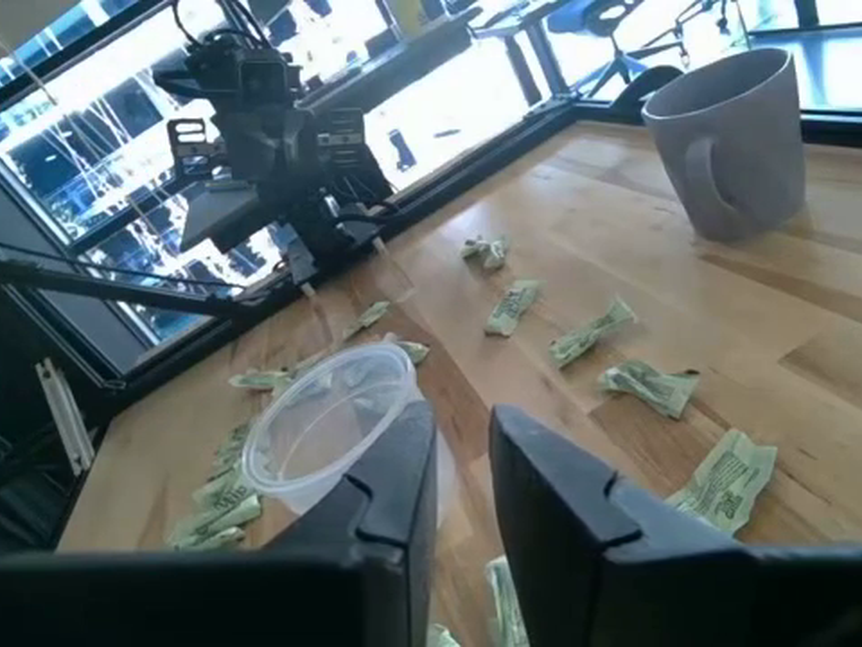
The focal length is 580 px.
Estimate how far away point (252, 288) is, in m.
0.743
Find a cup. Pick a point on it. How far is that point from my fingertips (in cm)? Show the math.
Where the fingertips would meet: pixel (469, 424), depth ≈ 10.9 cm
Cup: pixel (721, 115), depth ≈ 33.7 cm
Forward = object depth - fingertip depth = 33.7 - 10.9 = 22.8 cm
Right of the fingertips ≈ 16.9 cm
Down from the fingertips ≈ -14.0 cm
Distance = √(forward² + right² + down²) = √(22.8² + 16.9² + (-14.0)²) = 31.6 cm
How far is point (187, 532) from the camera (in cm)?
42.0
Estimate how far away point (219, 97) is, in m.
0.552
